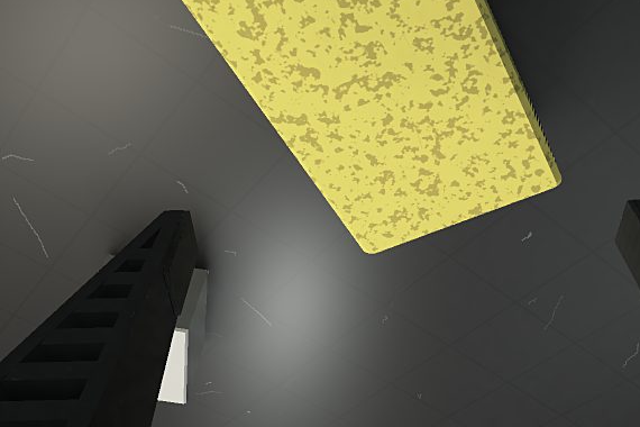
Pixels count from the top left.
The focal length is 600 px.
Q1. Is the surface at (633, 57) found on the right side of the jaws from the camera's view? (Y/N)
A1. Y

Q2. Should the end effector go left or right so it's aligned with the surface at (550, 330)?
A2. I'm going with right.

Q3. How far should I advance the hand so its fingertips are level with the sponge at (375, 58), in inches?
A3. Roughly 2.1 inches ahead of the tips.

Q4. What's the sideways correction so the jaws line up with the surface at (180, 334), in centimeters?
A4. Roughly 7.8 centimeters to the left.

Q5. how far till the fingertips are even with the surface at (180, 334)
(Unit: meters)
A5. Still 0.063 meters.

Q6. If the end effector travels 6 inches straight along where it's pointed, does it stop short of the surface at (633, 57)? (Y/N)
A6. N

